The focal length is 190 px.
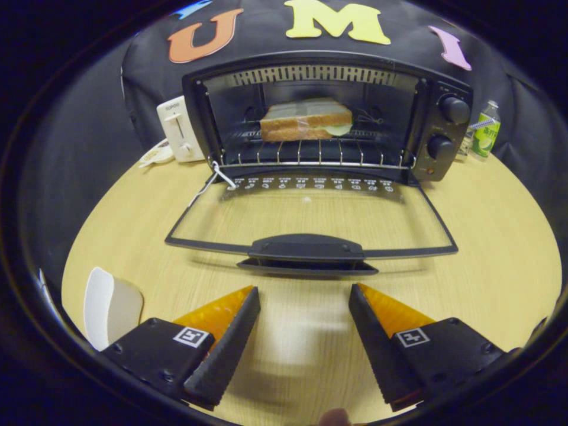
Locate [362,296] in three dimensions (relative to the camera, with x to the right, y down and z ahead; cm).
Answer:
(5.4, 6.9, 11.5)

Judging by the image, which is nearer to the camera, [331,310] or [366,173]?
[331,310]

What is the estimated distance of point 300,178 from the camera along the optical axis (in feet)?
0.841

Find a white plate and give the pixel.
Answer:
(109,307)

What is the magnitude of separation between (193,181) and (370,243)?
288 millimetres

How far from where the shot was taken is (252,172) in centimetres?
25.0

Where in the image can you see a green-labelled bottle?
[486,130]

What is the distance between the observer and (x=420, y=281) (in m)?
0.138

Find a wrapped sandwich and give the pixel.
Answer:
(306,119)

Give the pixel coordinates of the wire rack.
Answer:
(313, 154)

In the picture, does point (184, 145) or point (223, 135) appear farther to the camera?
point (184, 145)

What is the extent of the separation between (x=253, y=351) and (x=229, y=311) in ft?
0.191

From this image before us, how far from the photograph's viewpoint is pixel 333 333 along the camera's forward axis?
121mm

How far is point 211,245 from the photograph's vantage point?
0.521 ft

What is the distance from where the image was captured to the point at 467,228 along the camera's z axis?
0.162m

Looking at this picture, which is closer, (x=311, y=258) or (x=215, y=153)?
(x=311, y=258)

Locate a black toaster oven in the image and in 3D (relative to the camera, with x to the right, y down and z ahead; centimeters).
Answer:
[442,127], at (18.2, -12.0, 14.0)

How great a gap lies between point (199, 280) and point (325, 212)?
0.163 m

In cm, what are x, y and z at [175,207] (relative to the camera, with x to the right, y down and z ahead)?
(-16.6, -0.9, 25.5)

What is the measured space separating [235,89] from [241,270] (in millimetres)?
290

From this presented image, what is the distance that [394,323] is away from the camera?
0.075 m

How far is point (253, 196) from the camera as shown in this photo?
0.802 feet

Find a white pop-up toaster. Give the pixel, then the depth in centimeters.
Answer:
(178, 127), 27.3 centimeters
